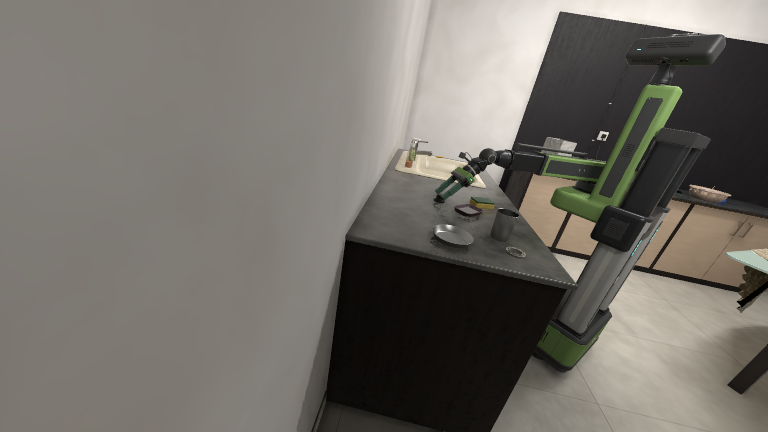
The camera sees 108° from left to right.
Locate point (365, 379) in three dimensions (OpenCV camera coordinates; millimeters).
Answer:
(-72, 635, 1090)

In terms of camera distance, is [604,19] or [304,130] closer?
[304,130]

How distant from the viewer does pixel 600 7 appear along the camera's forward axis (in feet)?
8.051

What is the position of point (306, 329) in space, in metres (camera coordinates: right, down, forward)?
(-0.175, 0.256, 0.632)

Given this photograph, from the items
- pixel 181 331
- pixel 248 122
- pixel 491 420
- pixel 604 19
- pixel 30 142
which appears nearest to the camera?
pixel 30 142

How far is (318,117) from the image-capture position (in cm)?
43.2

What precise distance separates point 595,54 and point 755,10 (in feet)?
3.873

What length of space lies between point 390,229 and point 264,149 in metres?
0.653

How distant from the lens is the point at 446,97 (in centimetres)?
290.3

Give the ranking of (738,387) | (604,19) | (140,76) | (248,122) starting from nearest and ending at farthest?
(140,76)
(248,122)
(738,387)
(604,19)

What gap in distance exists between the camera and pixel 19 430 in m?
0.136

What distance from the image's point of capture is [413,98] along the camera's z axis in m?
2.952

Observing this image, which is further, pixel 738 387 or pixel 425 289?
pixel 738 387

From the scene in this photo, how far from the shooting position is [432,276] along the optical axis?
0.867 meters

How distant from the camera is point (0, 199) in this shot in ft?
0.371

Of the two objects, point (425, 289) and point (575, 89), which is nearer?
point (425, 289)

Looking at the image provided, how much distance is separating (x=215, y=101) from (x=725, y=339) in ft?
10.855

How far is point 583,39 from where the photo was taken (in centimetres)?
254.0

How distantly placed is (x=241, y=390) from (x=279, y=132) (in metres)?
0.335

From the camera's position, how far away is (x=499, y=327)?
0.903 meters

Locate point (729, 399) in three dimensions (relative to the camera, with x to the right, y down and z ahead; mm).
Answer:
(1890, 1004, 1535)

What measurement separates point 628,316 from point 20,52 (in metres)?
2.893

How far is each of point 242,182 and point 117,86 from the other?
13.1 cm
